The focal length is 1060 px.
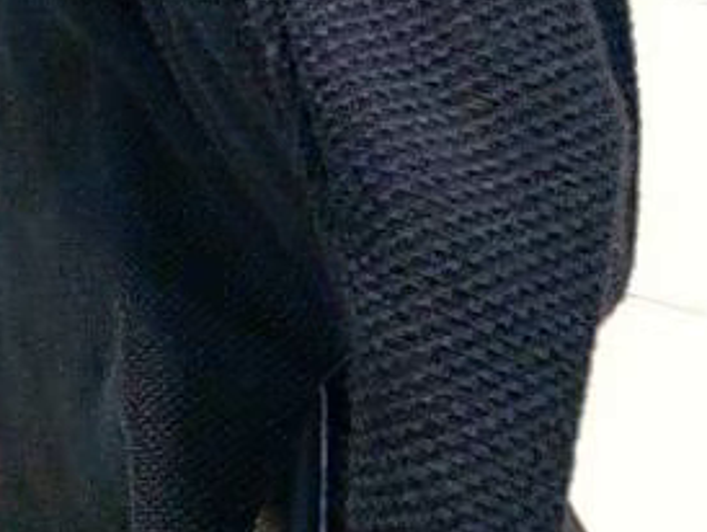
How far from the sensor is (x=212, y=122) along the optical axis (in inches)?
3.04

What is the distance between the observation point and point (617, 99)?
0.213ft

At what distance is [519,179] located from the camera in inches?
2.43

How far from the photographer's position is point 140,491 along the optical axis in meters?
0.10

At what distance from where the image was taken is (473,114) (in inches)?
2.43

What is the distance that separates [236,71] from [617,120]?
0.02 metres

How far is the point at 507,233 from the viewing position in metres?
0.06

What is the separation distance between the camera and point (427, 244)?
6.1 cm

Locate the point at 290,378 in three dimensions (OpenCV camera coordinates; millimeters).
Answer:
(-6, 11, 102)

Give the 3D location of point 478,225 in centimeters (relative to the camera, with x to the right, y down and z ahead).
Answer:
(0.7, -0.2, 6.1)

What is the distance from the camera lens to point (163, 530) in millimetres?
101

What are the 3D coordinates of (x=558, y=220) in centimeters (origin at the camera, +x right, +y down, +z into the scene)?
(1.2, -0.3, 6.2)

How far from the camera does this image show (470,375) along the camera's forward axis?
0.202 ft
